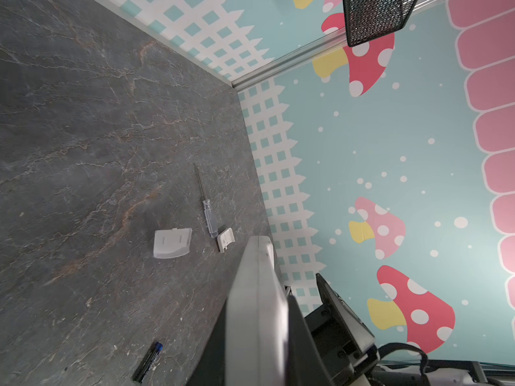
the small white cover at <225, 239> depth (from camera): 49.1 centimetres
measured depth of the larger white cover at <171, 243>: 35.5 centimetres
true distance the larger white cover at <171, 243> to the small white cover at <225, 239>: 15.3 centimetres
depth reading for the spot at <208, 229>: 45.1 centimetres
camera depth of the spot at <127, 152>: 31.3 centimetres
